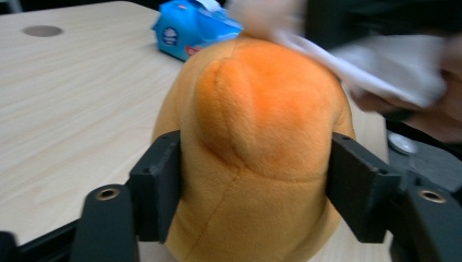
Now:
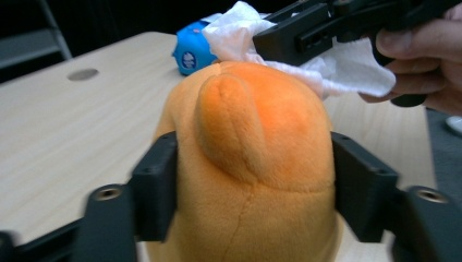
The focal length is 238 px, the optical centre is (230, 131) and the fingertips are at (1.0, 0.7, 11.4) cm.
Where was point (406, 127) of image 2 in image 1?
[368, 136]
